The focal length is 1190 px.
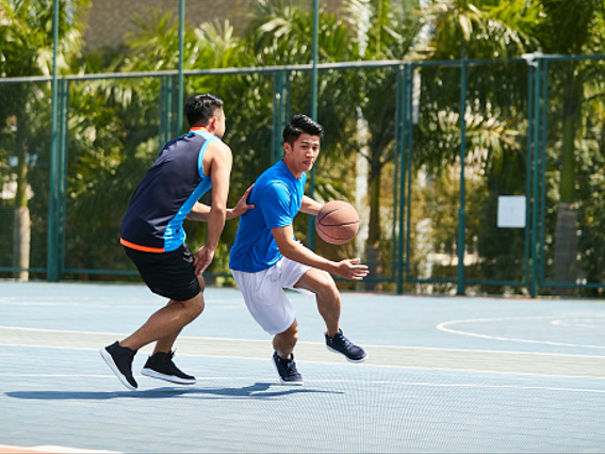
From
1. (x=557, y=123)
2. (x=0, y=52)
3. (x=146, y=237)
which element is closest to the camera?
(x=146, y=237)

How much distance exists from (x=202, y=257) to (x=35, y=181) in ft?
53.1

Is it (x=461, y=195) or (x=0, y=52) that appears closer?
(x=461, y=195)

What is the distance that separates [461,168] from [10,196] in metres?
8.40

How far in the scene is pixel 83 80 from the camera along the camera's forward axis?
2200 cm

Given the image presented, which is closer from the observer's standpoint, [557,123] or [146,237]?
[146,237]

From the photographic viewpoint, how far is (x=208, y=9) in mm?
30056

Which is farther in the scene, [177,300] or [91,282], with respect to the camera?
[91,282]

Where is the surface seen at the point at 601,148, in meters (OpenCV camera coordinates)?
(4.74, -1.24, 18.83)

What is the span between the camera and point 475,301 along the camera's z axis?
18.6 metres

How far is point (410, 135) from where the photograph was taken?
19.7 metres

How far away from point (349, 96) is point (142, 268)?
14164 millimetres

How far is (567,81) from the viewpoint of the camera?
1912 cm

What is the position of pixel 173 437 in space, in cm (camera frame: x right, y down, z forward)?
(-57, 93, 523)

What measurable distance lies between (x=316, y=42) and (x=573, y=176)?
473cm

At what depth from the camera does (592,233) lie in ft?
61.5

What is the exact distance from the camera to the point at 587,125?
18.9 m

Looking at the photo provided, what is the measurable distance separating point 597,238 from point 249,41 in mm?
7933

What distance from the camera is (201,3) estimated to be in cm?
3017

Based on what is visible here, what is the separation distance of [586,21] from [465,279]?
4.73m

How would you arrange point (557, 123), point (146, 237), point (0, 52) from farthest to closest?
point (0, 52), point (557, 123), point (146, 237)

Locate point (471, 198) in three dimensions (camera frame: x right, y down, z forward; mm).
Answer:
(2761, -462, 19414)

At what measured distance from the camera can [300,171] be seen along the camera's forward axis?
270 inches
